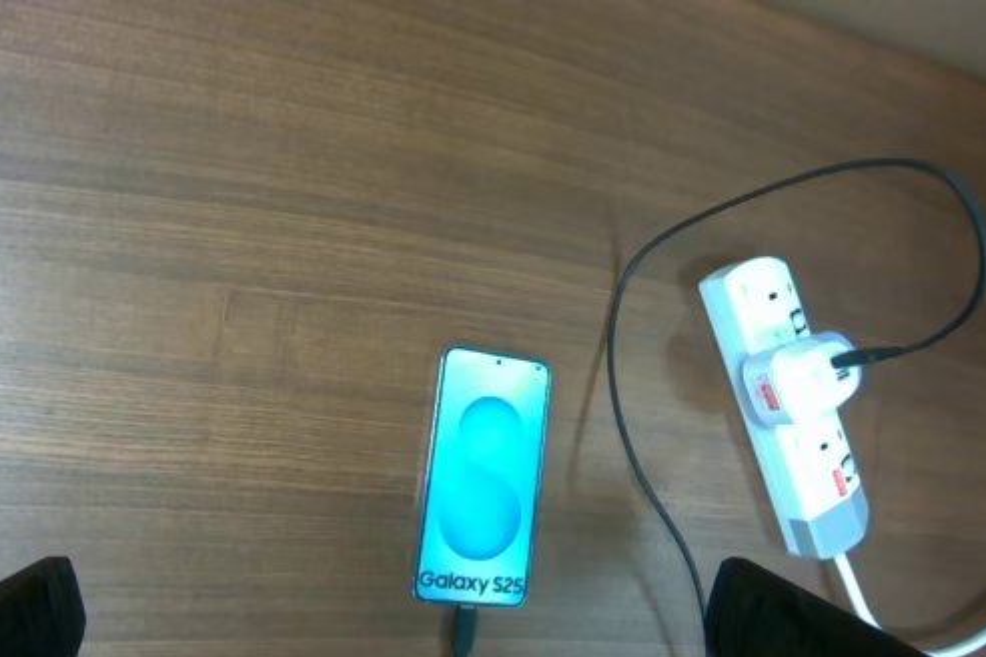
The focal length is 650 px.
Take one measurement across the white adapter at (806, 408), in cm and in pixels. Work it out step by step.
Physical size ≈ 20.7 cm
Endpoints: (756, 259), (852, 546)
Size in the image = √((852 − 756)² + (546 − 259)²) = 303 px
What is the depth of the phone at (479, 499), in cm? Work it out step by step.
Physical size ≈ 14.6 cm
Endpoints: (467, 604), (497, 353)
Size in the image = √((497 − 467)² + (604 − 353)²) = 253 px
Distance from the camera = focal length × physical size ÷ size in the image = 650 × 14.6 ÷ 253 = 37.5 cm
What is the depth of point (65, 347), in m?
0.328
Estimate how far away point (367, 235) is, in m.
0.382
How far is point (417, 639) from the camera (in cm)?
36.8
